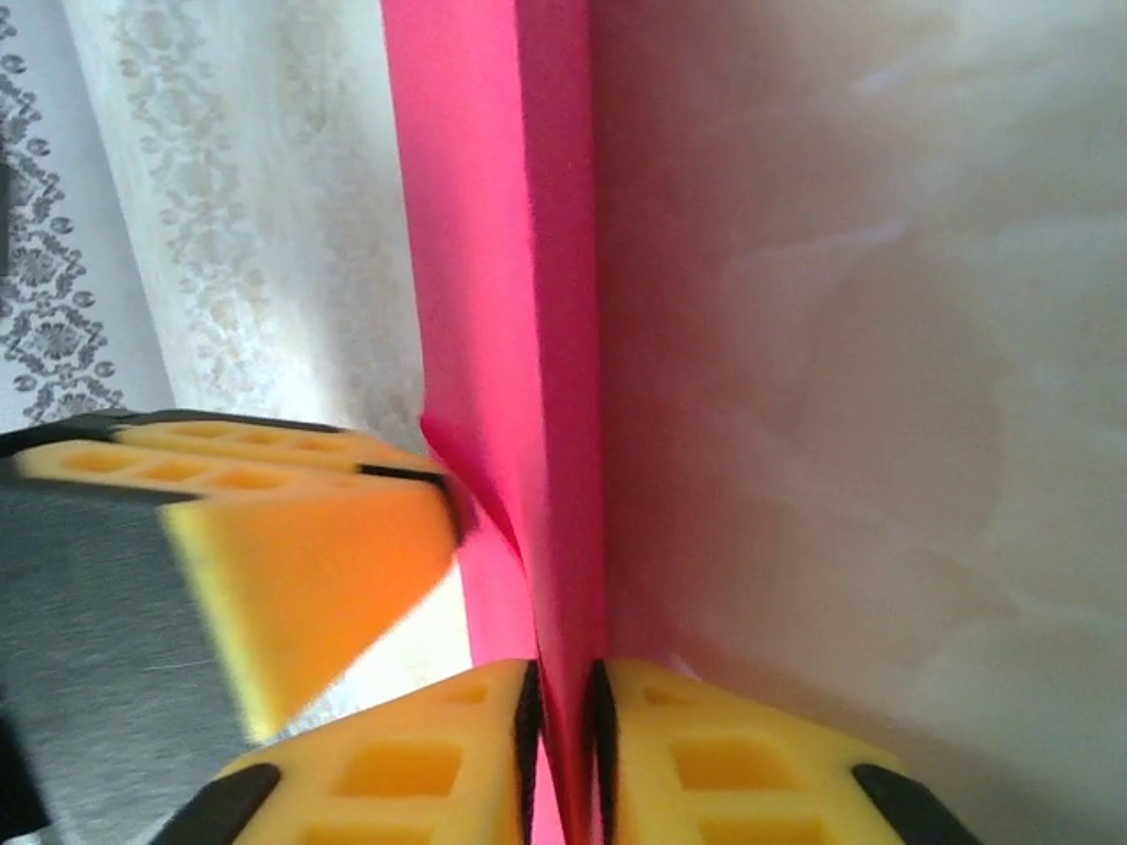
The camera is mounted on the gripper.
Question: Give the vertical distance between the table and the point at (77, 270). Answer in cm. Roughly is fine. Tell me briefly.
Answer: The point at (77, 270) is 4 cm above the table.

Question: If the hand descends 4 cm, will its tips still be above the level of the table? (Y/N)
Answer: N.

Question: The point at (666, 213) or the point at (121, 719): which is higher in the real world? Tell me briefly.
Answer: The one that's higher is the point at (121, 719).

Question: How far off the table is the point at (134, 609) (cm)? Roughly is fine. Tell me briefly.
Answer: Relative to the table, the height of the point at (134, 609) is 6 cm.

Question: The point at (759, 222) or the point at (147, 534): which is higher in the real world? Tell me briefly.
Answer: Of the point at (759, 222) and the point at (147, 534), the point at (147, 534) is higher.

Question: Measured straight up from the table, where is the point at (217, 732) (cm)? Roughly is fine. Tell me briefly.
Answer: The point at (217, 732) is 6 cm above the table.

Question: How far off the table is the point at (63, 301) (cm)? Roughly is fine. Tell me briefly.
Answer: Measured up from the table, the point at (63, 301) is at 5 cm.

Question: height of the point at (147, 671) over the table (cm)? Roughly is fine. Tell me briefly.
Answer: The point at (147, 671) is 6 cm above the table.

